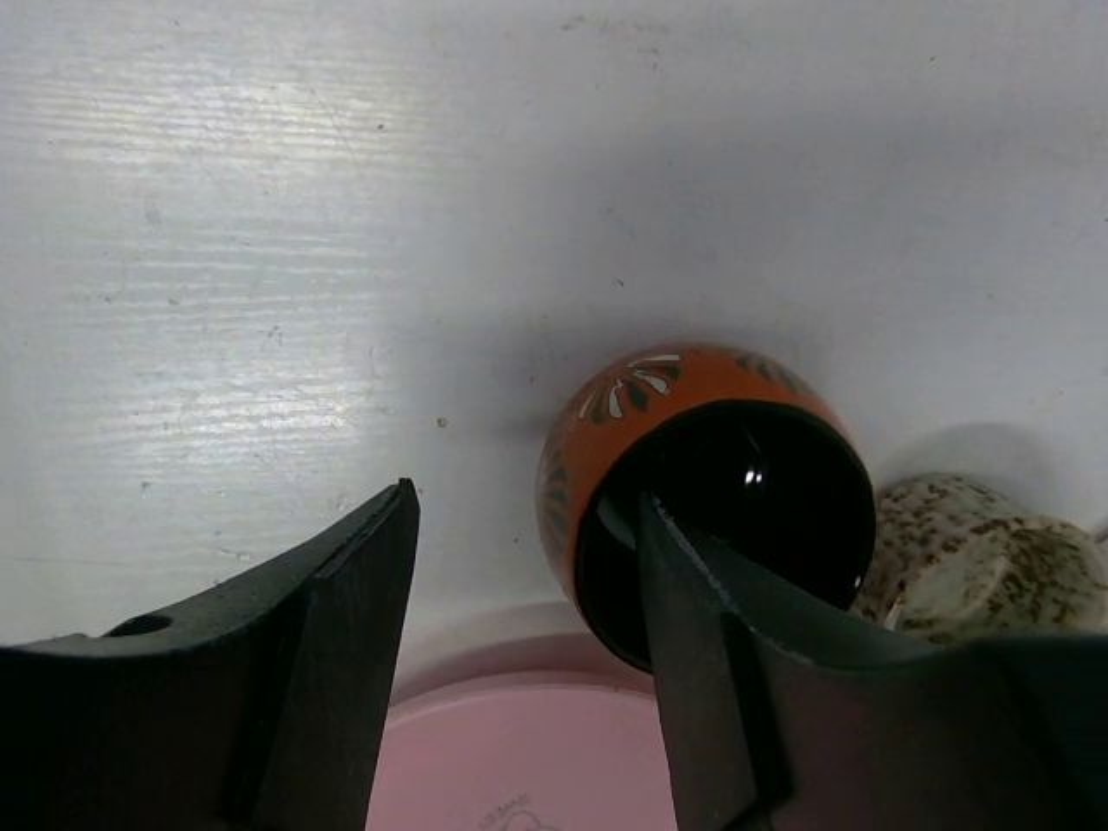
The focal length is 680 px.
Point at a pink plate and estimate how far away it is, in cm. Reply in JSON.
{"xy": [521, 752], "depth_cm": 23.5}
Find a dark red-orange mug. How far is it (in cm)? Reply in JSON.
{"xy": [745, 407], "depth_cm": 14.5}
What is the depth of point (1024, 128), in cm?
18.7
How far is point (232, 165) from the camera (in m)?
0.170
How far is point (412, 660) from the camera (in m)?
0.224
